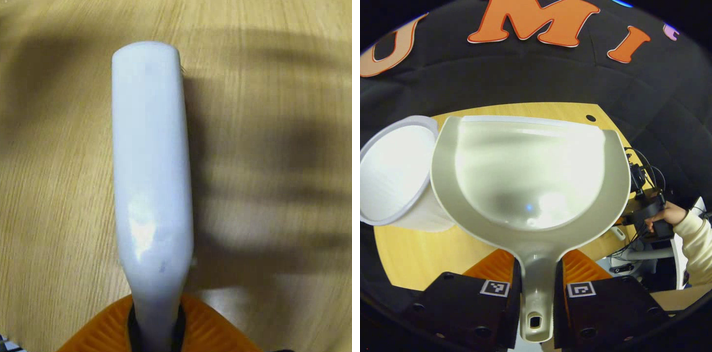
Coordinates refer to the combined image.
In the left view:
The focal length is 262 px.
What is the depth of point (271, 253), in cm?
13.9
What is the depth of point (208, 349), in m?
0.08
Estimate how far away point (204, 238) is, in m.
0.15
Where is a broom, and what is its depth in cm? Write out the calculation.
Pixel: (152, 166)
Edges: (117, 238), (193, 233)
Apparent span = sqrt((193 - 117)**2 + (238 - 233)**2) = 76 px
Physical span ~ 3.0 cm
Distance = focal length * physical span / apparent span = 262 * 3.0 / 76 = 10.3 cm
